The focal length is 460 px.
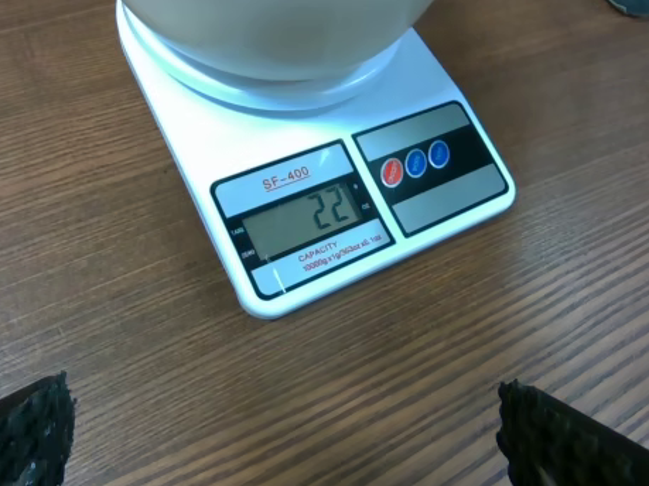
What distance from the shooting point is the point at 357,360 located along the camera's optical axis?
8.03 inches

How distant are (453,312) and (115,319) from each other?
15.4cm

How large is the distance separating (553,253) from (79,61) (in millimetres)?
270

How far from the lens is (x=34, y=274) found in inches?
7.30

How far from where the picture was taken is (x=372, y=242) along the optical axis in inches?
8.20

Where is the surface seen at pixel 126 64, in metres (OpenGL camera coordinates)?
(-0.105, 0.095, -0.236)

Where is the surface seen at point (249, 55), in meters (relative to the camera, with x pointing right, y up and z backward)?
(-0.028, 0.069, -0.168)

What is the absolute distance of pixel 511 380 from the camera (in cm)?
21.8

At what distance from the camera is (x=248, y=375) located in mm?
191

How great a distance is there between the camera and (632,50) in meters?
0.34

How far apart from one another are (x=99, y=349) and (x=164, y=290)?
3.5cm

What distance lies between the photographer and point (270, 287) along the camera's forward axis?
189 millimetres

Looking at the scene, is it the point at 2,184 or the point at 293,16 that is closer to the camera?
the point at 293,16

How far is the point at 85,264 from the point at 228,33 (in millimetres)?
114

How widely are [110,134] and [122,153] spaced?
0.040ft

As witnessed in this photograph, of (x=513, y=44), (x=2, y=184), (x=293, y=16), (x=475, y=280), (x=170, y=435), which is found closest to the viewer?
(x=293, y=16)

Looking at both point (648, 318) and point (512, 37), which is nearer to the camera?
point (648, 318)

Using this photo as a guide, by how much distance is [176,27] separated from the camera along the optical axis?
0.16 metres

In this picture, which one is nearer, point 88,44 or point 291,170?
point 291,170

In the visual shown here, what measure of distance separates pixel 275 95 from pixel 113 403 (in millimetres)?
145

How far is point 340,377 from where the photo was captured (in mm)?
199

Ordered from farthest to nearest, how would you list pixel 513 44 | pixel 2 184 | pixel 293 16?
pixel 513 44, pixel 2 184, pixel 293 16

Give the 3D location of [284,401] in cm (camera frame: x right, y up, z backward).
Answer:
(-1.7, -6.6, -19.0)
